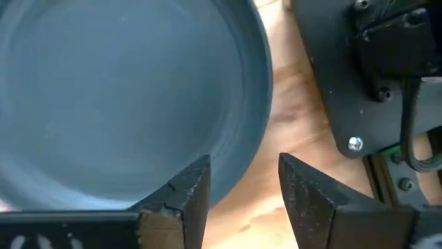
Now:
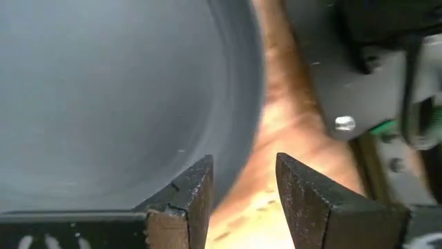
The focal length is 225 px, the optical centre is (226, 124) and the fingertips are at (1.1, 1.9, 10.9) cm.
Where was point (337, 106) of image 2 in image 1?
[350, 128]
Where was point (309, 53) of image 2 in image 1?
[324, 80]
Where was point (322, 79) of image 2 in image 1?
[334, 102]
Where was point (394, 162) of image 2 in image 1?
[401, 181]
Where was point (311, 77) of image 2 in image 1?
[324, 100]
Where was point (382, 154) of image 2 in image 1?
[392, 173]
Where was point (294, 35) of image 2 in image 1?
[311, 64]
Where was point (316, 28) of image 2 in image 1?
[335, 60]
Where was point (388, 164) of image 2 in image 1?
[397, 182]
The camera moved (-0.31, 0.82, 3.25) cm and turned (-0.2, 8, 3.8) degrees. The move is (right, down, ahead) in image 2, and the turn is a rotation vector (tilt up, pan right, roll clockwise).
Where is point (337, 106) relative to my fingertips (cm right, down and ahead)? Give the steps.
Match in image 1: (350, 128)
Lens distortion: small
Corrected for the turn = (350, 128) rotated by (0.2, -8, -3.8) degrees = (312, 120)
Parallax in x = 312 − 337 = -25 px
Pixels from centre = 312 − 226 = 86 px
Depth = (focal length × move right − pixels from centre × move ahead) ÷ parallax = (225 × (-0.31) − 86 × 3.25) ÷ (-25) = (-69.75 − 279.5) ÷ (-25) = -349.25 ÷ (-25) = 14.0 cm
Right of the camera = (x − centre x) × depth ÷ focal length = (337 − 226) × 14.0 ÷ 225 = 6.9 cm
Down from the camera = (y − centre y) × depth ÷ focal length = (106 − 124) × 14.0 ÷ 225 = -1.1 cm
From the fingertips = (right, down, depth) − fingertips = (6.9, -1.1, 14.0) − (1.1, 1.9, 10.9) = (5.8, -3.0, 3.1) cm
Between the fingers? no
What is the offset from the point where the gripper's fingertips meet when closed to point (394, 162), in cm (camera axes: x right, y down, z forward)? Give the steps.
Match in image 1: (401, 181)
Lens distortion: small
Corrected for the turn = (401, 181) rotated by (0.2, -8, -3.8) degrees = (358, 165)
Parallax in x = 358 − 394 = -36 px
Pixels from centre = 358 − 226 = 132 px
Depth = (focal length × move right − pixels from centre × move ahead) ÷ parallax = (225 × (-0.31) − 132 × 3.25) ÷ (-36) = (-69.75 − 429) ÷ (-36) = -498.75 ÷ (-36) = 13.9 cm
Right of the camera = (x − centre x) × depth ÷ focal length = (394 − 226) × 13.9 ÷ 225 = 10.4 cm
Down from the camera = (y − centre y) × depth ÷ focal length = (162 − 124) × 13.9 ÷ 225 = 2.3 cm
From the fingertips = (right, down, depth) − fingertips = (10.4, 2.3, 13.9) − (1.1, 1.9, 10.9) = (9.3, 0.4, 3.0) cm
Between the fingers? no
